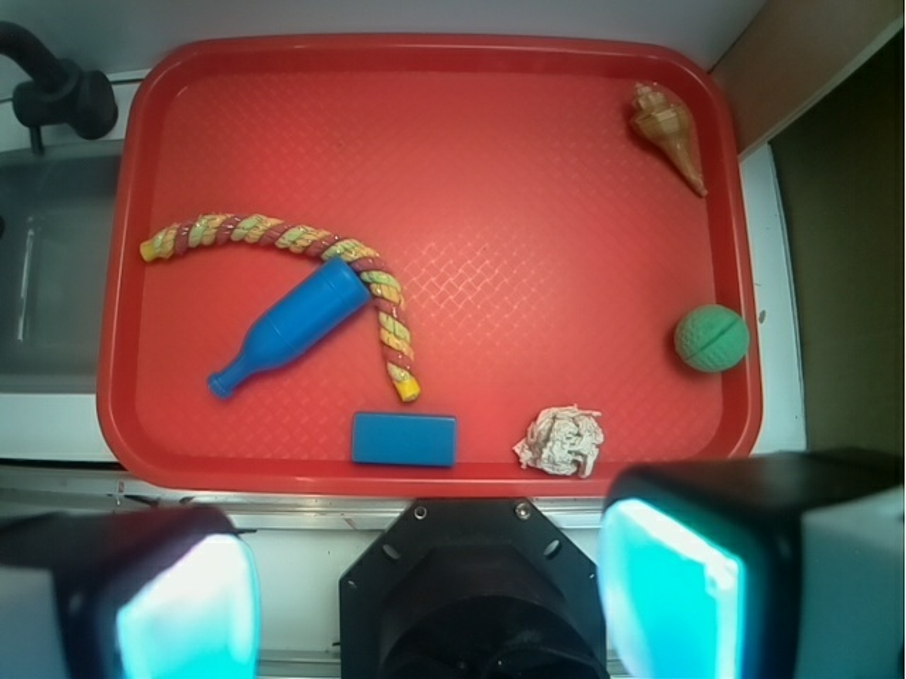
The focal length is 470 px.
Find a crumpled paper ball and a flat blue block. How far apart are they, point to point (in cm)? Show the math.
Crumpled paper ball: pixel (561, 439), depth: about 25.7 cm
Flat blue block: pixel (405, 439), depth: about 27.1 cm
Gap across the image: about 8.7 cm
Depth gap = 27.1 - 25.7 = 1.4 cm
Total distance = sqrt(gap across the image^2 + depth gap^2) = sqrt(8.7^2 + 1.4^2) = 8.8 cm
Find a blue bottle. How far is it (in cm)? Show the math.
Position in the image: (292, 326)
Opposite edges: (213, 393), (355, 274)
Size in pixels = sqrt((355 - 213)^2 + (393 - 274)^2) = 185 px
True size: about 11.0 cm
Depth = focal length * true size / size in pixels = 470 * 11.0 / 185 = 27.9 cm
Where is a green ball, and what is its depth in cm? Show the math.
Position in the image: (709, 337)
Opposite edges: (674, 338), (749, 338)
Size in pixels = 749 - 674 = 75 px
True size: about 4.3 cm
Depth = focal length * true size / size in pixels = 470 * 4.3 / 75 = 26.9 cm
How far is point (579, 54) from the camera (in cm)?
30.7
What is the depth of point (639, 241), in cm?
30.6
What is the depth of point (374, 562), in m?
0.257
